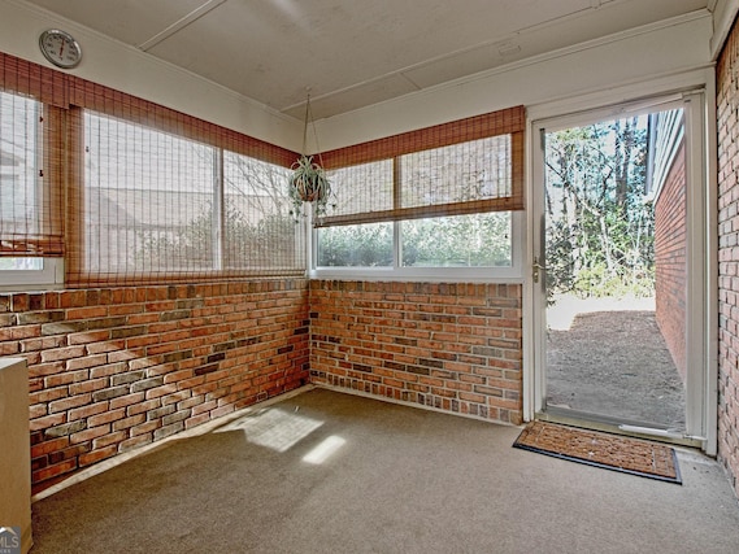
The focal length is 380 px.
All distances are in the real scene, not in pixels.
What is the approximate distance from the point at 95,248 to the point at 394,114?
2574 millimetres

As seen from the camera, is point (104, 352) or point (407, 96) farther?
point (407, 96)

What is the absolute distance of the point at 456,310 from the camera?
311cm

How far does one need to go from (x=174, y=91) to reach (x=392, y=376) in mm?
2897

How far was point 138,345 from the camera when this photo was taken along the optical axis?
8.14ft

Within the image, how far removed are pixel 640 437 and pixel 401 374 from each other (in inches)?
67.7

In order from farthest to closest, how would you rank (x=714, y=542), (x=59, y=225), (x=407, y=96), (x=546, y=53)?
(x=407, y=96) → (x=546, y=53) → (x=59, y=225) → (x=714, y=542)

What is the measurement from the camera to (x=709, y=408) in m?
2.41

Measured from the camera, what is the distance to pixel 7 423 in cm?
153

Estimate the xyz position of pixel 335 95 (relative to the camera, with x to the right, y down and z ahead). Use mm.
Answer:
(-301, -1582, 3289)

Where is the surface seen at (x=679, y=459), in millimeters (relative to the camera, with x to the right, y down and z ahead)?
(1861, 1102, 2367)

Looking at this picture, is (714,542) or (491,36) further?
(491,36)

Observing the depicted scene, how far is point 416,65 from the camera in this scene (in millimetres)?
2837

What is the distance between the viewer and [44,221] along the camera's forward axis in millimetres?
2115

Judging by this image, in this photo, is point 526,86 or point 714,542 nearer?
point 714,542

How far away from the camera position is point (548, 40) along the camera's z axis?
259 centimetres

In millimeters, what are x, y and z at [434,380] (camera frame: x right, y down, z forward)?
(538, 874, 3213)

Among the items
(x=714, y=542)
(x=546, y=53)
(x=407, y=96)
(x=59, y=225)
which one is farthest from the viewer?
(x=407, y=96)

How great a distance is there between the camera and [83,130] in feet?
7.48

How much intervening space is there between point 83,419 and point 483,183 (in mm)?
3168

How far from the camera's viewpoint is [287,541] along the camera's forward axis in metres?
1.65

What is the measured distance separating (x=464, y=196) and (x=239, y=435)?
2501mm

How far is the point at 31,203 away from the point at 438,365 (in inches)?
117
